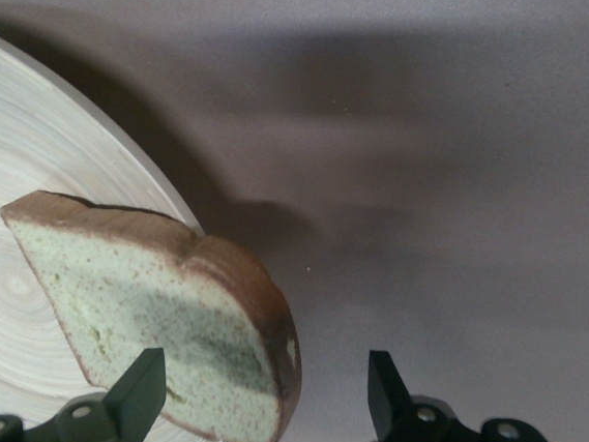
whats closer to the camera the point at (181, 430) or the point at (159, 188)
The point at (159, 188)
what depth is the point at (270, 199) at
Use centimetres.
19.4 cm
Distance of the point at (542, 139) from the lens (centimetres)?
15.9 cm
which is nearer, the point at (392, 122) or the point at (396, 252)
The point at (392, 122)
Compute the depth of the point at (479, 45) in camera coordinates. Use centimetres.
14.8 cm
